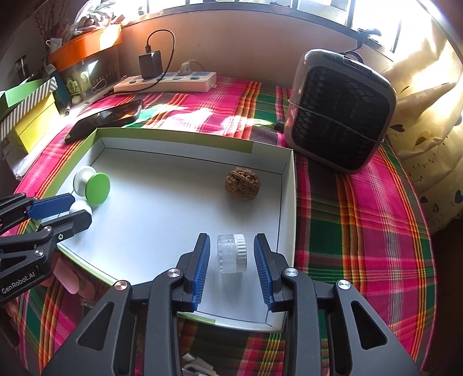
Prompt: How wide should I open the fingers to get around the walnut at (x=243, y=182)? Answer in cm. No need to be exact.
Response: 3 cm

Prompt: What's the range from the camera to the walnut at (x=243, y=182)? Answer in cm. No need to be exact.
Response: 15 cm

